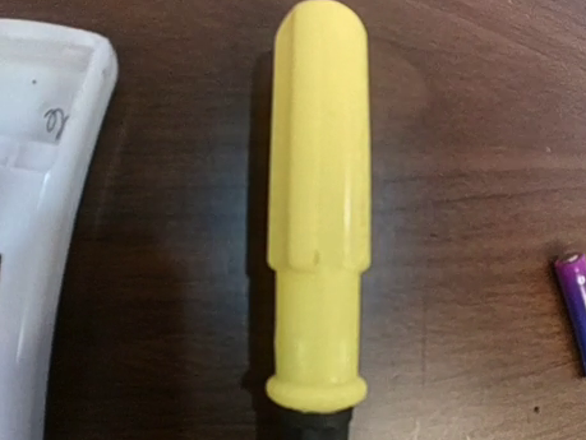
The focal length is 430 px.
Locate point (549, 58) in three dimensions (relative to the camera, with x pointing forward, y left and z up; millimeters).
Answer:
(123, -87, 58)

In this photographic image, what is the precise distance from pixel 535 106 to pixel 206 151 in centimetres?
10.0

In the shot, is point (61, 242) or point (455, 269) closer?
point (61, 242)

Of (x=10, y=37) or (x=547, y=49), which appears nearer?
(x=10, y=37)

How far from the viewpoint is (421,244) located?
103mm

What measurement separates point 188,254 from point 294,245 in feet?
0.10

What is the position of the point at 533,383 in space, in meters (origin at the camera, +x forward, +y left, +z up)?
(0.105, -0.070, -0.046)

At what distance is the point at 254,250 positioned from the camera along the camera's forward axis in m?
0.10

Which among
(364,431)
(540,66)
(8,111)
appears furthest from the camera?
(540,66)

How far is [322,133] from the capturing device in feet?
0.25

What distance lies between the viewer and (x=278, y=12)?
0.10 m

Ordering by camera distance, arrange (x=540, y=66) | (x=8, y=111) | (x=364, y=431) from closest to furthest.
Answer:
(x=8, y=111)
(x=364, y=431)
(x=540, y=66)

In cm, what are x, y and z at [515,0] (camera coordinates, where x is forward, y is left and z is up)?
(12.4, -7.6, 7.9)

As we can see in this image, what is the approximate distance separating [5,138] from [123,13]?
0.05m

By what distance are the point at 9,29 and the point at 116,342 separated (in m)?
0.07

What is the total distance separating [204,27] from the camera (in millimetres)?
100

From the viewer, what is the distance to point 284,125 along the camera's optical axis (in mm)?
80

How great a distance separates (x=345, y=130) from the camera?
77 mm

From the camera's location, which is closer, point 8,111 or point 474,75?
point 8,111

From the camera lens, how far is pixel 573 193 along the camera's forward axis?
11.7cm

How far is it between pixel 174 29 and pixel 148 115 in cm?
2.4

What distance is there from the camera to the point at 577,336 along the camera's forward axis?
4.20 inches

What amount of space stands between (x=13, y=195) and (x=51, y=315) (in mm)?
25
